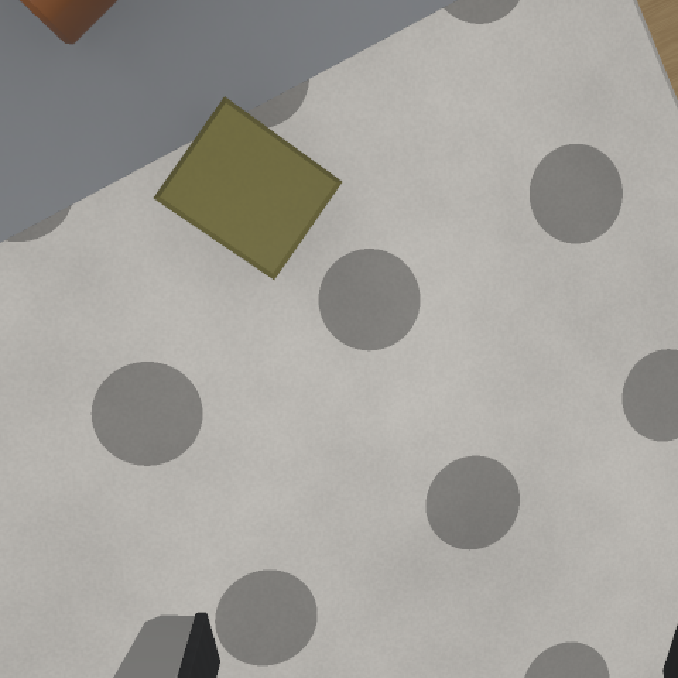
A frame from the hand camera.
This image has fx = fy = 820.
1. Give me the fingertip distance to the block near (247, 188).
3.7 inches
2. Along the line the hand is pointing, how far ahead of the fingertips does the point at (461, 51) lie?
4.6 inches
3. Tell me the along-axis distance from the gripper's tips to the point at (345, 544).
2.2 inches
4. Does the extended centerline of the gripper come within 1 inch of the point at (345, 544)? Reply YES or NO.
NO
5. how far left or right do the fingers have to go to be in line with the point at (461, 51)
right by 0.1 inches
